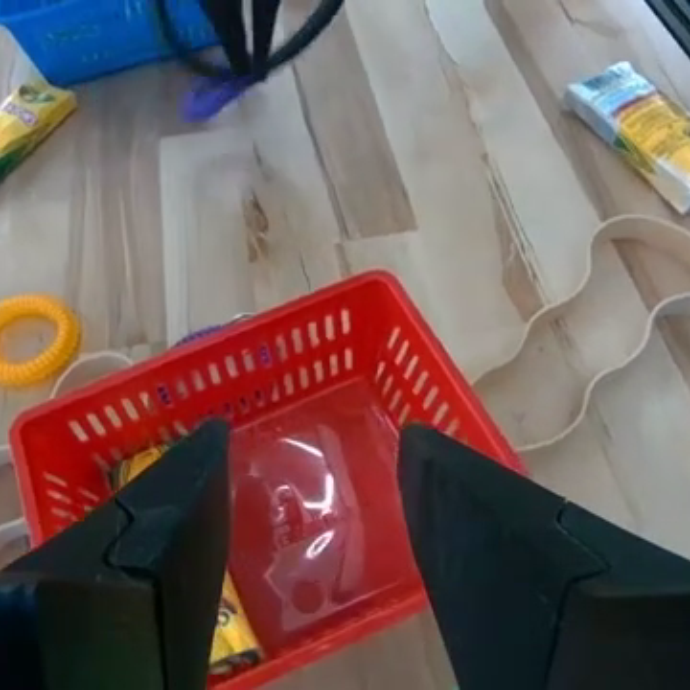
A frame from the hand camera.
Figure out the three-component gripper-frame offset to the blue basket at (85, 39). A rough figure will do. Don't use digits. left: twelve centimetres, up: eleven centimetres, forward: thirty-three centimetres
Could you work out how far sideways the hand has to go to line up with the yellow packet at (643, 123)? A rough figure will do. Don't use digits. right: eighteen centimetres
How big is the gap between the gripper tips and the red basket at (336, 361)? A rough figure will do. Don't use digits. sixteen centimetres
